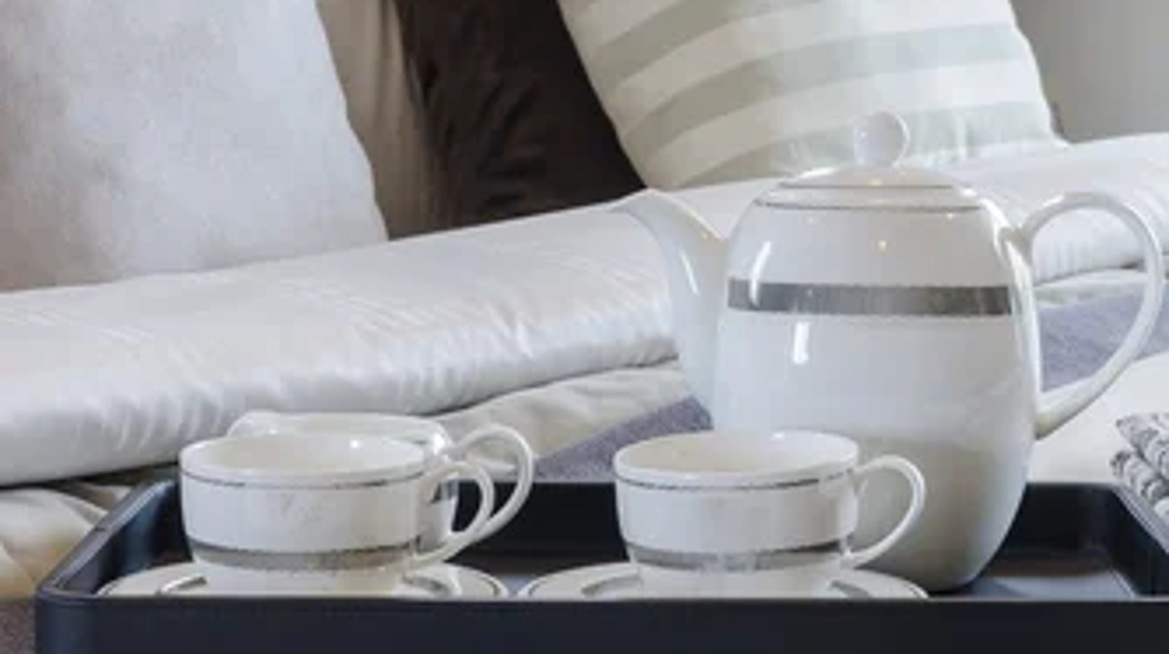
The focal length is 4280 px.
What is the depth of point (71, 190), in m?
2.420
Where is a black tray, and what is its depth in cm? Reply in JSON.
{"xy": [509, 652], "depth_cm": 167.7}
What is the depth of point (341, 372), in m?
2.079
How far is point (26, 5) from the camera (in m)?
2.429
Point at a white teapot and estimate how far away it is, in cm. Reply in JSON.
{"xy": [887, 333], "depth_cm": 179.7}
